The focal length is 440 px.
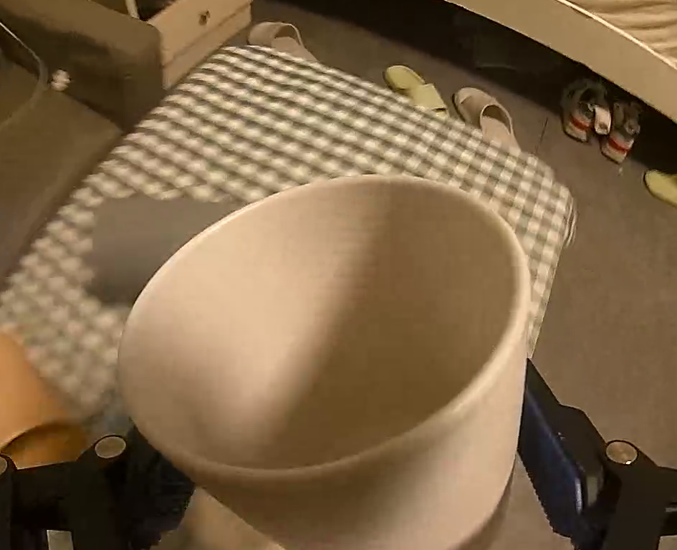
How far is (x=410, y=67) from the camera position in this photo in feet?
3.868

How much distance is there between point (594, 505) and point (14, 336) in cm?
38.5

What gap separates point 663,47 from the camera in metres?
0.740

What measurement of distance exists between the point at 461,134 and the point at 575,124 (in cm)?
92.9

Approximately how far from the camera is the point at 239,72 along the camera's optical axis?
16.39 inches

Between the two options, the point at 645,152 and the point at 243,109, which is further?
the point at 645,152

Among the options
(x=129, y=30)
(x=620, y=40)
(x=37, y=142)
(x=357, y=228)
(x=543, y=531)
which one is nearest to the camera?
(x=357, y=228)

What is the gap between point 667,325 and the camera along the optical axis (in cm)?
88.5

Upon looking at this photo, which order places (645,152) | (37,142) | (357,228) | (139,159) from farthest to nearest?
1. (645,152)
2. (37,142)
3. (139,159)
4. (357,228)

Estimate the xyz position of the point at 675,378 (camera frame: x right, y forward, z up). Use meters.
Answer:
(0.813, 0.826, -0.272)

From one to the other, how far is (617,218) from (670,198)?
10.21 inches

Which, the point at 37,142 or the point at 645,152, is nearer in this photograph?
the point at 37,142

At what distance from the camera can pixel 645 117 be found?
1.122 m

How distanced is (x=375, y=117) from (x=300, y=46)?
0.900m

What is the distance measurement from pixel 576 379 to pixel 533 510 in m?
0.294

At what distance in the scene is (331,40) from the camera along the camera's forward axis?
1.204 m

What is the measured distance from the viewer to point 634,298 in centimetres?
91.2

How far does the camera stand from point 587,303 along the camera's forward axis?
0.902 metres

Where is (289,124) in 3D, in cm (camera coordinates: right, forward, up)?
(-4.6, 39.1, 13.8)

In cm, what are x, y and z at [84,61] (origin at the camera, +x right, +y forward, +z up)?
(-44.2, 59.9, 35.1)

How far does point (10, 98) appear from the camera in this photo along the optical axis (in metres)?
0.654

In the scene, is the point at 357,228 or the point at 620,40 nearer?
the point at 357,228

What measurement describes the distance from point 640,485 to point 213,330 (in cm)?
9.5
